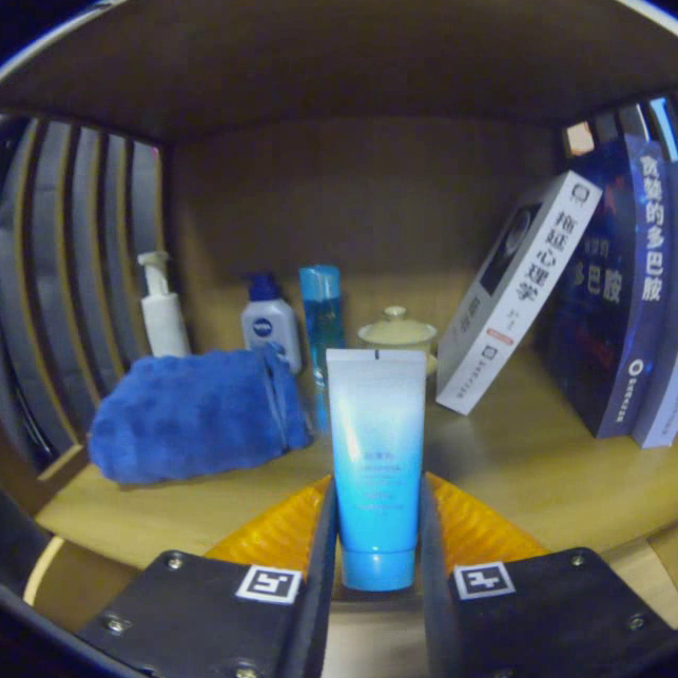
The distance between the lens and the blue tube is 12.3 cm.
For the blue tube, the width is 3.5 cm.
